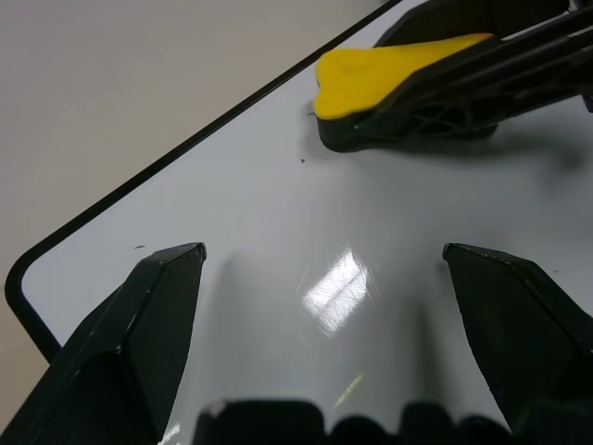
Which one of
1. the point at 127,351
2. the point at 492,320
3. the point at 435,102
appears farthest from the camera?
the point at 435,102

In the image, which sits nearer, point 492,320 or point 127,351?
point 127,351

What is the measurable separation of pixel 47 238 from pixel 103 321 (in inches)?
3.02

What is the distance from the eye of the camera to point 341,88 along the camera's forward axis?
13.1cm

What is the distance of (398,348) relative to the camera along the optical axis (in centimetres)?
10.4

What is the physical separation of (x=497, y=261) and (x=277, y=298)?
6.2 centimetres

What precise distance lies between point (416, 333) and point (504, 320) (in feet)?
0.110

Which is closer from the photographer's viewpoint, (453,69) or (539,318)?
(539,318)

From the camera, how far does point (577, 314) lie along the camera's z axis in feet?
0.207

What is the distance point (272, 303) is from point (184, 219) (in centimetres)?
4.3

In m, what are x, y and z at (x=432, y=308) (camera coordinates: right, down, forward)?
(0.041, 0.025, 0.109)

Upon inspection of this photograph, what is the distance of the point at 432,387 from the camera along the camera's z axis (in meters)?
0.099

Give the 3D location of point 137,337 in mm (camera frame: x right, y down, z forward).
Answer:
(-27, 20, 62)

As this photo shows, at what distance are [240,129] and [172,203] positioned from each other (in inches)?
1.67

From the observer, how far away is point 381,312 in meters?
0.109

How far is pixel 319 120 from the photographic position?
0.129 meters

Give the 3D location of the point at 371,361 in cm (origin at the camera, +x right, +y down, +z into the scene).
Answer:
(2.1, 3.9, 10.3)

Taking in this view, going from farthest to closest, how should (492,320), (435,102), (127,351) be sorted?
(435,102)
(492,320)
(127,351)

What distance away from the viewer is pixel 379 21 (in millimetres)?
185

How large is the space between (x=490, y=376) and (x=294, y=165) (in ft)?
0.304

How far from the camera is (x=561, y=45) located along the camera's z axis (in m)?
0.093

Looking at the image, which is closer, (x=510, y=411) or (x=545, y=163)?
(x=510, y=411)

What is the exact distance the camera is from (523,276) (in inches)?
2.83
